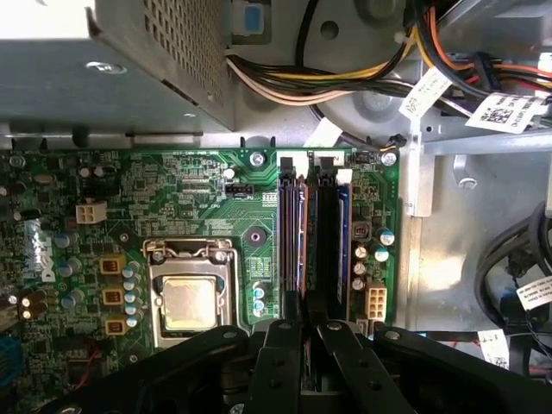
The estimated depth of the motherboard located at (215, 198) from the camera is 8 inches.
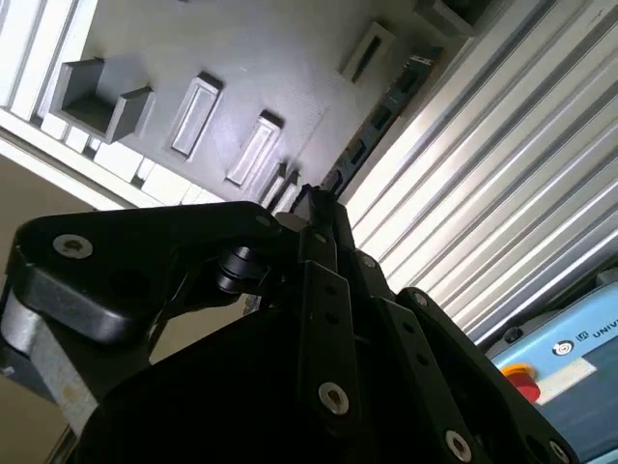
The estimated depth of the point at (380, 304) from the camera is 4 inches.
